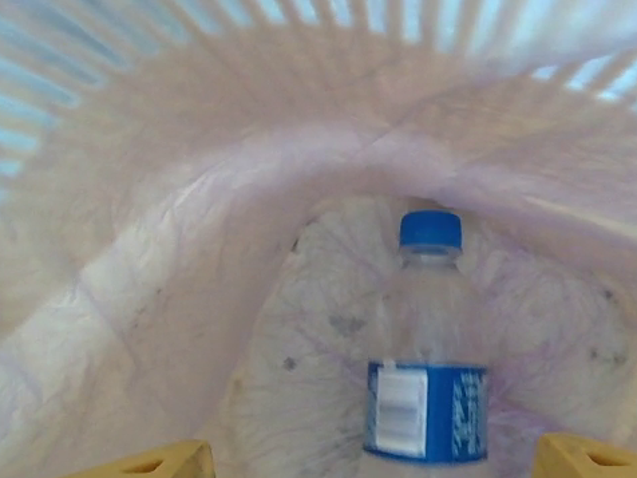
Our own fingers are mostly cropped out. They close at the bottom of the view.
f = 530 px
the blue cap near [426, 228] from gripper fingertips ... 159 millimetres
